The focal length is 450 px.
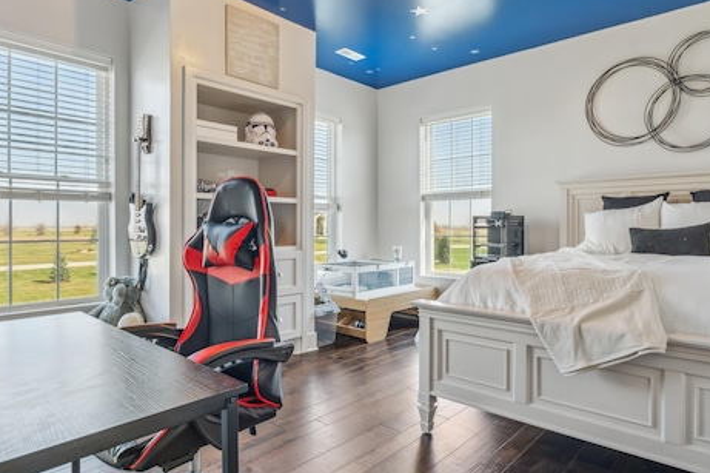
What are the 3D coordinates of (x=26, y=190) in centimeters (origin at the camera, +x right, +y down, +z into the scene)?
(-225, -31, 327)

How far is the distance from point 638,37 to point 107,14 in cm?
431

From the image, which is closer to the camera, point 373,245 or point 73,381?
point 73,381

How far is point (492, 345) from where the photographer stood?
7.20 feet

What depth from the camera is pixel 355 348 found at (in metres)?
4.07

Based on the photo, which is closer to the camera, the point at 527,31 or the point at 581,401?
the point at 581,401

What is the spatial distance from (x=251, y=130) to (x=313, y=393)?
2160 millimetres

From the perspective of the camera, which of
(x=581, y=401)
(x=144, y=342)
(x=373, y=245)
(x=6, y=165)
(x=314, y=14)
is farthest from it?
(x=373, y=245)

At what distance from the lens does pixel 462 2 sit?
3.59 meters

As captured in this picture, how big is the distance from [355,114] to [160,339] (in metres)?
4.26

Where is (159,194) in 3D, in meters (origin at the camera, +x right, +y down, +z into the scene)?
(-1.39, -0.29, 3.36)

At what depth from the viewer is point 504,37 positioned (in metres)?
4.24

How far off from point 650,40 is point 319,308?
369 centimetres

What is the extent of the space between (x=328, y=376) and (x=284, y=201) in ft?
4.93

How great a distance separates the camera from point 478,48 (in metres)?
4.50

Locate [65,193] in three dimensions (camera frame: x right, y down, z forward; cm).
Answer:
(-209, -31, 344)

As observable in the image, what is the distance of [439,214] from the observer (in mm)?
5293

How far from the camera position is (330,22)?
3.98 metres

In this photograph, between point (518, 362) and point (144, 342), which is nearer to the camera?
point (144, 342)

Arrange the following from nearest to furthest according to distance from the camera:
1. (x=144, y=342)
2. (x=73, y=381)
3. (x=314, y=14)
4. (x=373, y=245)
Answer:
(x=73, y=381) → (x=144, y=342) → (x=314, y=14) → (x=373, y=245)

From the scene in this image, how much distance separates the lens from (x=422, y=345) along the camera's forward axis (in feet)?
8.06

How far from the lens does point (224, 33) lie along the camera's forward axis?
355 cm

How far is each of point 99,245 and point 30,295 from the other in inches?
21.9
